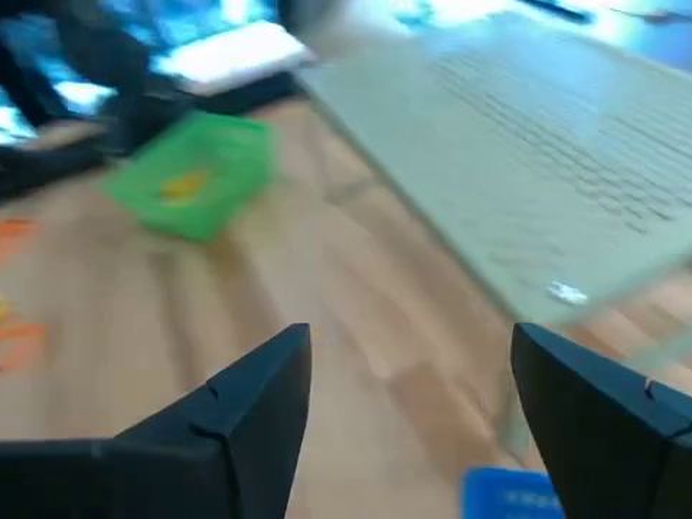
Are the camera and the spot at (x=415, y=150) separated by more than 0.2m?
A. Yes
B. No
A. Yes

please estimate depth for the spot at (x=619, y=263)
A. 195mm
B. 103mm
A. 195mm

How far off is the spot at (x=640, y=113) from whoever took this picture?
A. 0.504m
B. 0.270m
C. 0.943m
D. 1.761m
B. 0.270m

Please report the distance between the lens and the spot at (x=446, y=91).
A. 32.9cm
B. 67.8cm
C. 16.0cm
A. 32.9cm

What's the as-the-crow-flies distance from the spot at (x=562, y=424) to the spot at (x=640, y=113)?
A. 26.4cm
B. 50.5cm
A. 26.4cm

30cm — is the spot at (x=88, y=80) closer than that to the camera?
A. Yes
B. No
B. No

